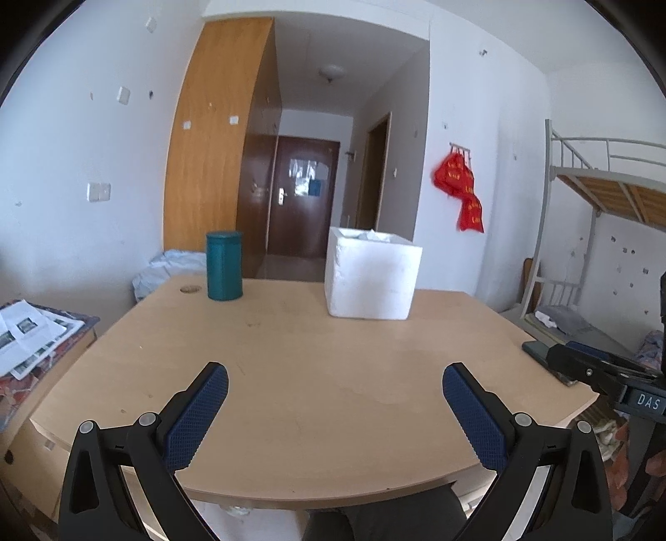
Input: What's the camera depth reading for the table @ [316, 374]?
Output: about 33.7 centimeters
Input: How much distance separates the camera from the box @ [372, 280]?
Output: about 49.5 centimeters
Input: Find out if the can @ [223, 265] is farther than 100 centimeters from the camera
(yes/no)
Output: no
Input: What's the camera depth reading for the spot at [386, 169]?
Output: about 230.3 centimeters
